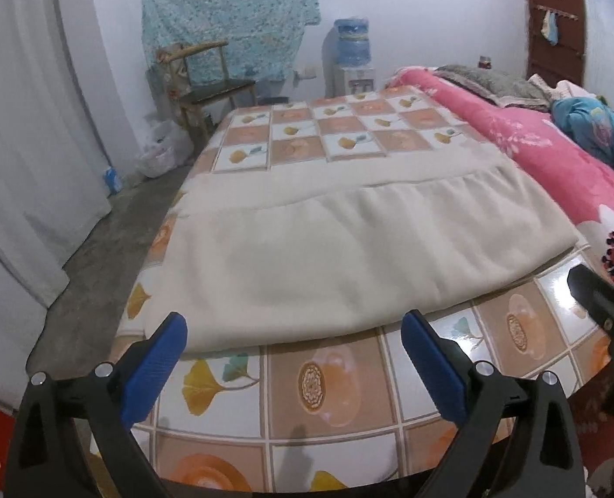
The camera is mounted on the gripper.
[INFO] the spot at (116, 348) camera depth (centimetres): 22
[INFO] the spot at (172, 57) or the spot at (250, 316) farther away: spot at (172, 57)
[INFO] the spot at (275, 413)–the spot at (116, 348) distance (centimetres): 18
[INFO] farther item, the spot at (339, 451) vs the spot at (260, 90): spot at (260, 90)
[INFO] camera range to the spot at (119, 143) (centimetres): 132
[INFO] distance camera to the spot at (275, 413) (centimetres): 18
